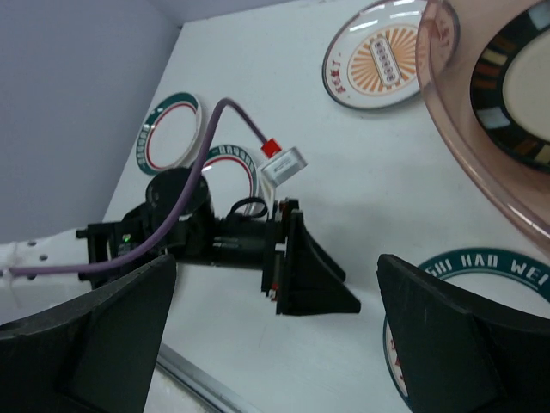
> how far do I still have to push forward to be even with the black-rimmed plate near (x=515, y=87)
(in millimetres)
263 mm
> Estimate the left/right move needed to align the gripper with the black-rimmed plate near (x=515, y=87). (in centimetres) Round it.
Right: 27 cm
